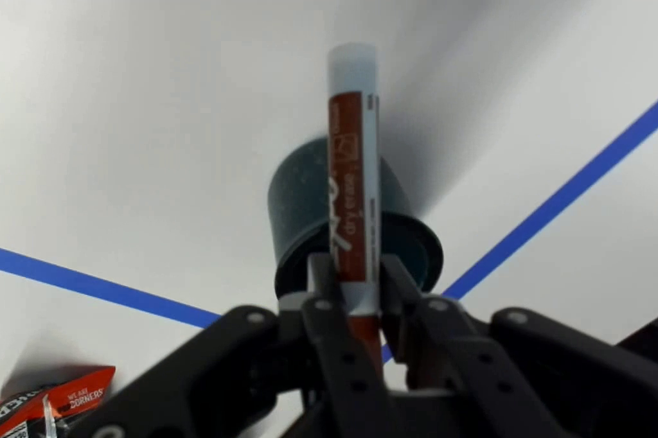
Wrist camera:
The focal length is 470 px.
The nearer to the camera, of the marker and the cup, is the marker.
The true length of the marker, not its pixel size, is 4 inches.
Straight-line distance, the cup located at x=300, y=192 to the marker located at x=354, y=186: 6 inches.
